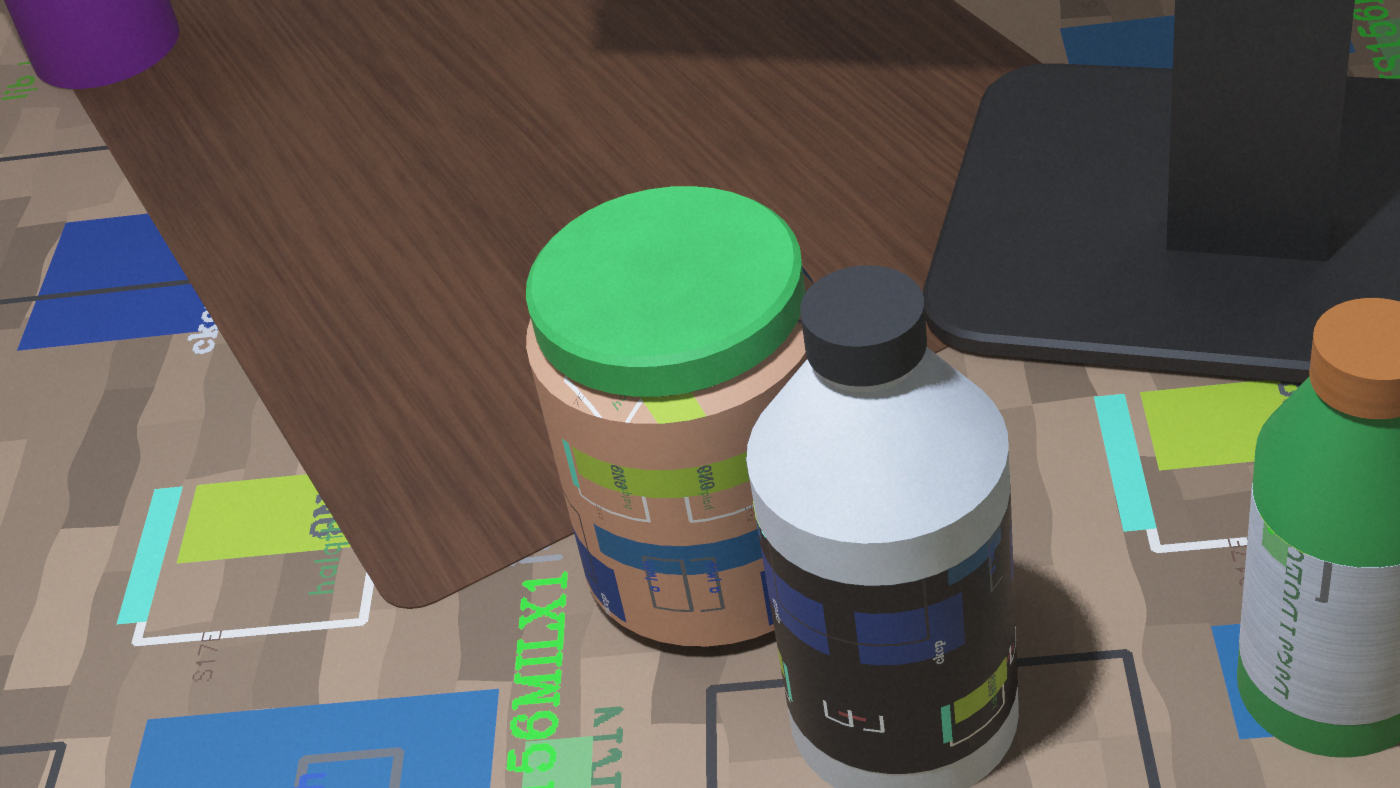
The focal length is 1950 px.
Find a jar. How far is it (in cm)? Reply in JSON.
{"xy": [666, 399], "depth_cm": 53.4}
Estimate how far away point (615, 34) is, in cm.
87.1
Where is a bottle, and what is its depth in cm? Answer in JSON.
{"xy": [887, 546], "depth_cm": 48.1}
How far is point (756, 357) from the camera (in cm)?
53.4
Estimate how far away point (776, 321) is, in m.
0.534
